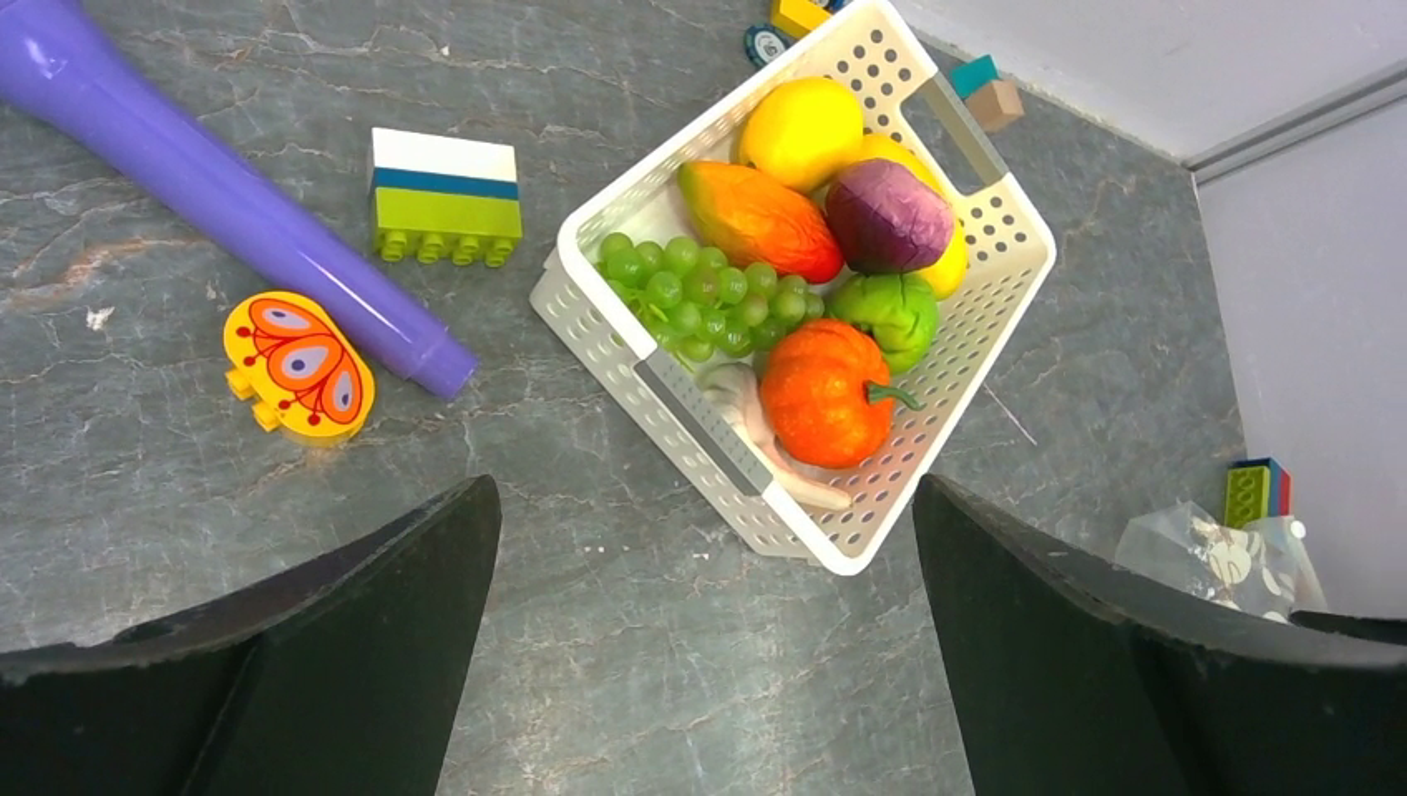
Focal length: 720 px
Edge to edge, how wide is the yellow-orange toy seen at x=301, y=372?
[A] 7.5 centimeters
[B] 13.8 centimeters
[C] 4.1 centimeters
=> [C] 4.1 centimeters
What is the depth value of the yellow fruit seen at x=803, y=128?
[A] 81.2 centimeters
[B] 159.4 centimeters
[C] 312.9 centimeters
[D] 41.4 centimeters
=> [D] 41.4 centimeters
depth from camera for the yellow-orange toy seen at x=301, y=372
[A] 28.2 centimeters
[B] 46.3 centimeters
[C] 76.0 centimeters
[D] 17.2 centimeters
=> [A] 28.2 centimeters
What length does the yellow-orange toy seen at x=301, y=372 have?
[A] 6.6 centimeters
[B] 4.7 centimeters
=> [A] 6.6 centimeters
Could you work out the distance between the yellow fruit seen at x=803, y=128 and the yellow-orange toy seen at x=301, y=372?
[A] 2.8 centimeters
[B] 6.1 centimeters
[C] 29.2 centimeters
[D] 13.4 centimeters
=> [C] 29.2 centimeters
